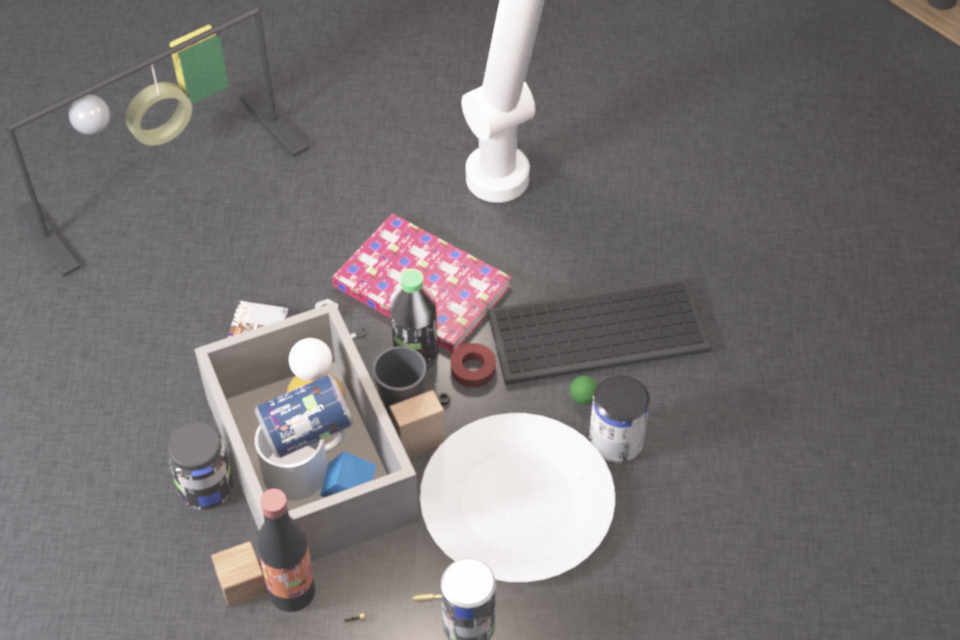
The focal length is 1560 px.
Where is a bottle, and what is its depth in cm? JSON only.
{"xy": [415, 317], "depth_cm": 212.1}
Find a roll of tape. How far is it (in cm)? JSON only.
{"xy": [471, 375], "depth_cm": 219.5}
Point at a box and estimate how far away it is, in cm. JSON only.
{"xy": [419, 423], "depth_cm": 207.6}
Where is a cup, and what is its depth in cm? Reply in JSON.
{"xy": [399, 375], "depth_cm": 215.0}
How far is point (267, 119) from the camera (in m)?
2.505
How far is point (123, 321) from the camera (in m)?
2.277
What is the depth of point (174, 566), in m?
2.036
